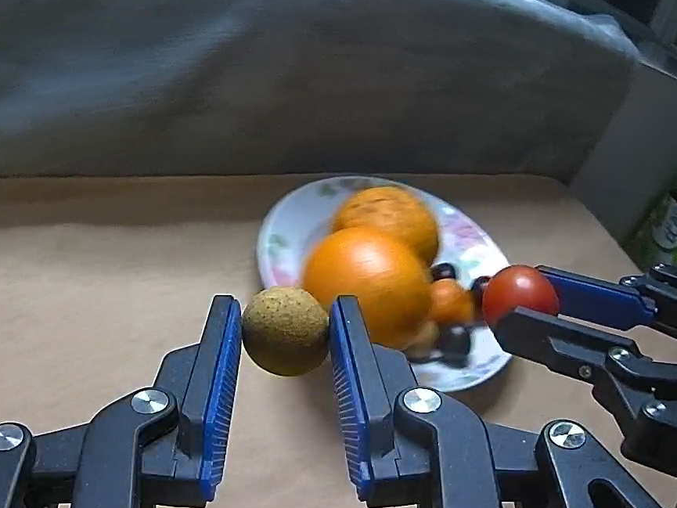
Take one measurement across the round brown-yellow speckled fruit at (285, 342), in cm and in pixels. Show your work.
Real size ≈ 2.3 cm
Opposite edges: (285, 287), (285, 375)
Size in the image = 375 - 287 = 88 px
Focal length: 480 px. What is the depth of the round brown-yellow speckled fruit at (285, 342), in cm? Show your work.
Distance from the camera = focal length × real size / size in the image = 480 × 2.3 / 88 = 12.5 cm
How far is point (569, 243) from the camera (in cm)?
41.1
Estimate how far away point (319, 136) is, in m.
0.344
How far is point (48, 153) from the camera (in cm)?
27.1
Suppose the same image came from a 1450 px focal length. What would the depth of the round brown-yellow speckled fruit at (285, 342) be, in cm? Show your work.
Distance from the camera = focal length × real size / size in the image = 1450 × 2.3 / 88 = 37.9 cm
